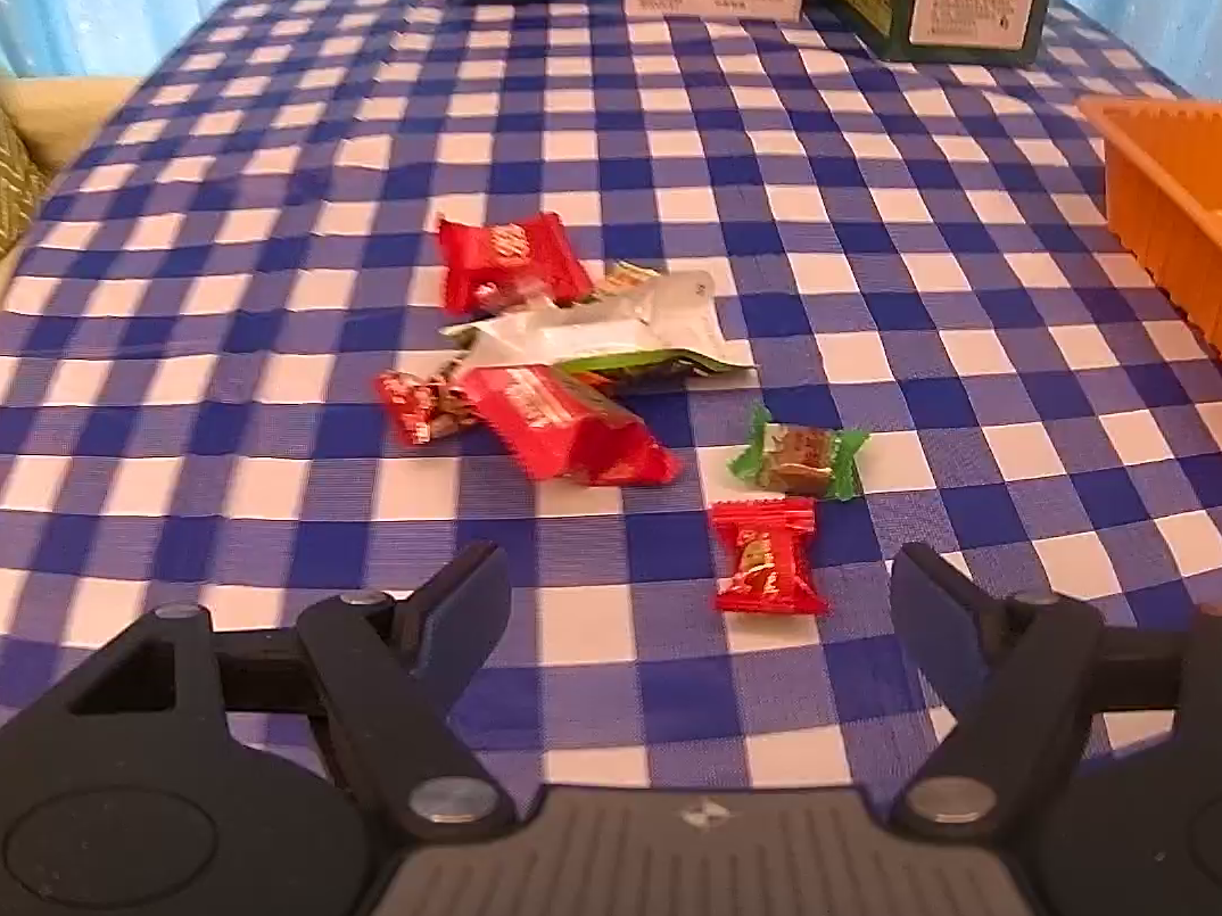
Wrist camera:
| the small red candy near [558, 428] size along longest axis (m) | 0.07 |
| the small red candy near [558, 428] observed depth (m) | 0.25 |
